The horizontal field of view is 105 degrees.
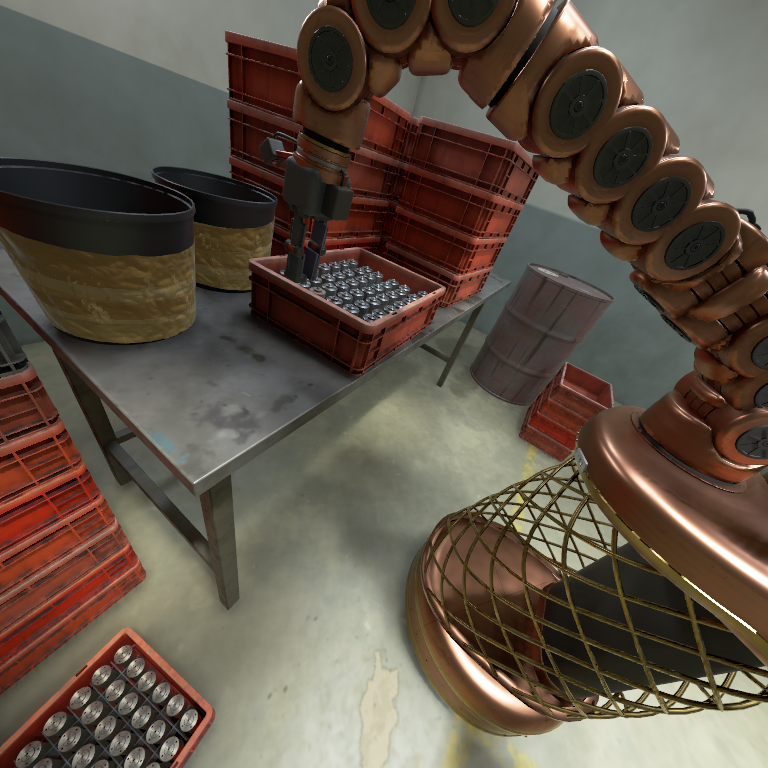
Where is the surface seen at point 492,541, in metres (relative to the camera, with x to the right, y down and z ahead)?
(0.398, 0.577, 1.063)

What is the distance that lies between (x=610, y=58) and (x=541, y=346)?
6.142 feet

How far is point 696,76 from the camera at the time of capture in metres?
1.831

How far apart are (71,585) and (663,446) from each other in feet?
4.071

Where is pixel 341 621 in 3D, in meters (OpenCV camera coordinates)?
(-0.136, 0.757, 0.925)

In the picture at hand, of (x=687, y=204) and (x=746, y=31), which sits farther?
(x=746, y=31)

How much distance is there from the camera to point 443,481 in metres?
1.466

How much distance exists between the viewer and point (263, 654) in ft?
2.692

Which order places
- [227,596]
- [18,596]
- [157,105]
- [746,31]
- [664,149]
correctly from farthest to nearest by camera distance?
[746,31] → [157,105] → [227,596] → [18,596] → [664,149]

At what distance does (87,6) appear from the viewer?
3.502 feet

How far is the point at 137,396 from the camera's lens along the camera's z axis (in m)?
0.397

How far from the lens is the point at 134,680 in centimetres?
72.1

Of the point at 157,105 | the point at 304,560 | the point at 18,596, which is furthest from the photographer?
the point at 157,105

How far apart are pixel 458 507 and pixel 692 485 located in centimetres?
103.1

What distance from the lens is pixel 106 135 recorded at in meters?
1.267

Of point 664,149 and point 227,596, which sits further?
point 227,596

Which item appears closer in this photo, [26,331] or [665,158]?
[665,158]

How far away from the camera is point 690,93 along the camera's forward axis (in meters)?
1.868

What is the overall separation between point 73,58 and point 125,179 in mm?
1310

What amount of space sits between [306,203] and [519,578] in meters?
0.802

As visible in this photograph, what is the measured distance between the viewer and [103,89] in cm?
119.6

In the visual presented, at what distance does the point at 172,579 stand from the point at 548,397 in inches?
75.13

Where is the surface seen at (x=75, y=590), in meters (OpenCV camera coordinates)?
(-0.719, 0.481, 0.676)
